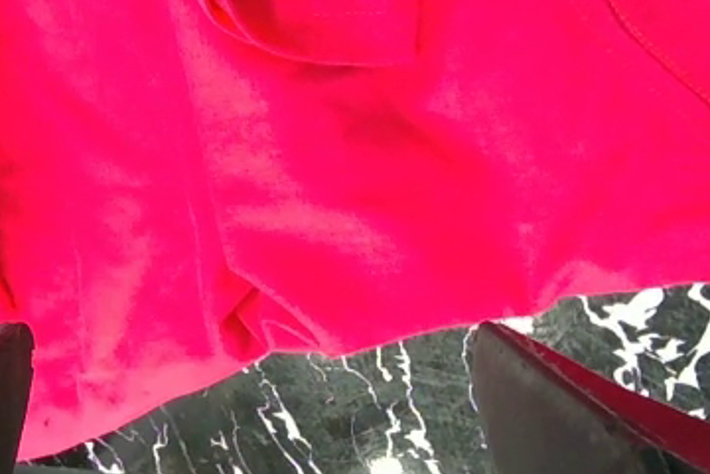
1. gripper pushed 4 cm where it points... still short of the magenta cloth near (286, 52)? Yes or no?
Yes
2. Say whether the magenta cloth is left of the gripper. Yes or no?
No
